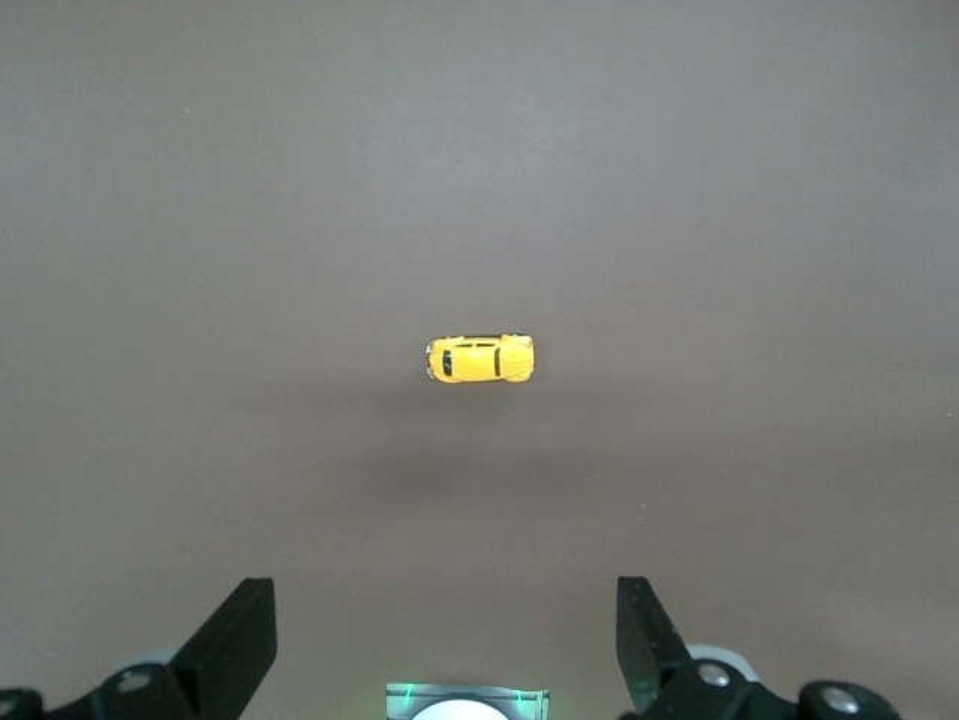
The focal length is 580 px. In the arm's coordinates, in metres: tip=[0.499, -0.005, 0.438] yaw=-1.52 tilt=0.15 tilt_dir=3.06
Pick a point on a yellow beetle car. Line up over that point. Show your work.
Yellow beetle car: pixel (465, 359)
Going straight down, the gripper lands at: (482, 323)
Error right in the picture ≈ -0.017 m
Error up in the picture ≈ -0.029 m
Picture right, in the arm's axes = (cos(yaw), sin(yaw)) = (cos(-1.52), sin(-1.52)) = (0.051, -0.999)
Picture up, in the arm's axes = (-sin(yaw), cos(yaw)) = (0.999, 0.051)
Move = error right × picture right + error up × picture up = -0.017 × (0.051, -0.999) + (-0.029) × (0.999, 0.051) = (-0.030, 0.016) m
Target = tip + move = (0.499, -0.005) + (-0.030, 0.016) = (0.469, 0.011) m
Distance to move = √((-0.030)² + 0.016²) = 0.034 m
Lined up already (within 0.02 m)? 0.034 ≥ 0.02, so no
